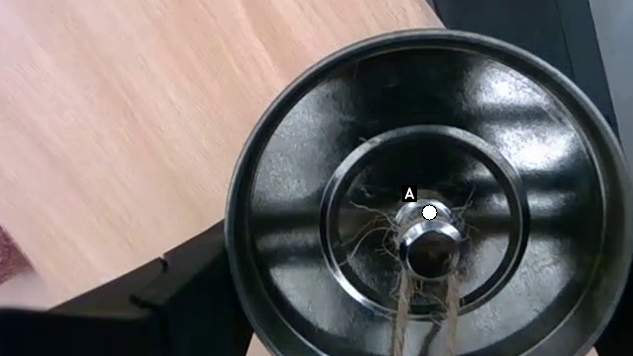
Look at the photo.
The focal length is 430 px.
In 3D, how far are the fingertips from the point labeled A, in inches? 1.3 inches.
